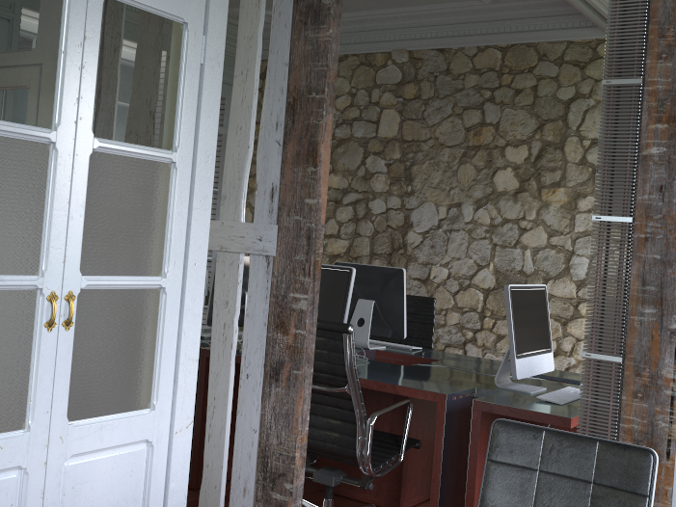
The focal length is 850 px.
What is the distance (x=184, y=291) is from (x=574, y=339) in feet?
10.8

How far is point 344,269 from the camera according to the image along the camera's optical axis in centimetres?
444

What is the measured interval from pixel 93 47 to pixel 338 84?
4.13 meters

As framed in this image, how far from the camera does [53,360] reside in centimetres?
256

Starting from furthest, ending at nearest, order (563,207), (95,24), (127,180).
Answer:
(563,207)
(127,180)
(95,24)

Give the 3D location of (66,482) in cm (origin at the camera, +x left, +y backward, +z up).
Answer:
(84, -265, -70)

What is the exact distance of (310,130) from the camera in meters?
3.18

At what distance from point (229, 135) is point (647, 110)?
1.65 metres

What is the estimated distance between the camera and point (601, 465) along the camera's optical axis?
7.08ft

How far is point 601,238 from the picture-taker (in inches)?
97.3

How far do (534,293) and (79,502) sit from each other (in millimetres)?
2291

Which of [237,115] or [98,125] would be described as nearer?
[98,125]

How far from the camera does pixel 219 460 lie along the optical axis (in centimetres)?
338

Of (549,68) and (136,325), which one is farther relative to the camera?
(549,68)

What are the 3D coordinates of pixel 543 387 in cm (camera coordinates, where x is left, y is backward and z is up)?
(-96, -404, -63)

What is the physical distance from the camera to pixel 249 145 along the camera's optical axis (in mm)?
3346

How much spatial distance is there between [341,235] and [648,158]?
4.20 m

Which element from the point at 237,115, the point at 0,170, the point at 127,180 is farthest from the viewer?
the point at 237,115

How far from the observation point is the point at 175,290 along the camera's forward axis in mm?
2962

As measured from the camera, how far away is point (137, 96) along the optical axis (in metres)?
2.76

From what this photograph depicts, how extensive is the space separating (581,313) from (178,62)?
3.50 metres

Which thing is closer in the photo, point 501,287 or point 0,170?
point 0,170

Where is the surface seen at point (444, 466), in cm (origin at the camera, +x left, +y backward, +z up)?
(-46, -372, -92)
